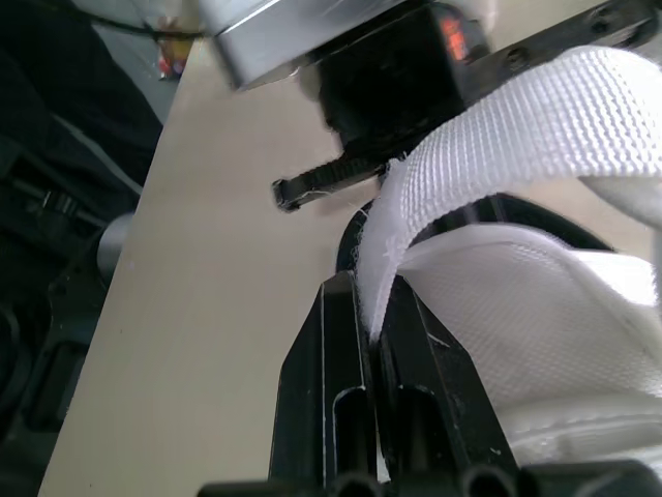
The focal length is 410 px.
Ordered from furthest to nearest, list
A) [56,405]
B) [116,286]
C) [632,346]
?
[56,405] → [116,286] → [632,346]

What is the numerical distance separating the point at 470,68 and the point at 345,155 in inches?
1.73

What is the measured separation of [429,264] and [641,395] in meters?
0.053

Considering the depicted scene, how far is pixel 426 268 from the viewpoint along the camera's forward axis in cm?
10.2

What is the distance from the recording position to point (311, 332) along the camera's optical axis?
0.069 m

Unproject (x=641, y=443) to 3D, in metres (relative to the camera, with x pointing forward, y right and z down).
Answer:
(0.079, 0.062, 0.038)

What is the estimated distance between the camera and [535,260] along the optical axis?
0.326 feet

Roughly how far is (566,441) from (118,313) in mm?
177

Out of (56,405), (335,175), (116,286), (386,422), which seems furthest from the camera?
(56,405)

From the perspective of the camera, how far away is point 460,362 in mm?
65

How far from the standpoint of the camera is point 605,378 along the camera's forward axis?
0.288ft

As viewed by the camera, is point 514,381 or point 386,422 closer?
point 386,422

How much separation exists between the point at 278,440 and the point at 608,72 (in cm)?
7.5

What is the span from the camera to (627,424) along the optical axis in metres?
0.081

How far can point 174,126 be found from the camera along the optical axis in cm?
23.0

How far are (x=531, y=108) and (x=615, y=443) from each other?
0.068 m

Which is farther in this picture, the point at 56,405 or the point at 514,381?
the point at 56,405

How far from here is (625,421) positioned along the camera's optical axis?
8.2 centimetres

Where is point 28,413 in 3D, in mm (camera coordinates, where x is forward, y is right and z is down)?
(261, -200, 106)

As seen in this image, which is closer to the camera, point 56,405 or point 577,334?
point 577,334

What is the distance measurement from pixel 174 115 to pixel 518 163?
22.2 cm

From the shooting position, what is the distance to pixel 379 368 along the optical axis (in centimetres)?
7.0

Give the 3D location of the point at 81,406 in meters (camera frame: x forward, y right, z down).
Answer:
(0.165, -0.104, 0.064)
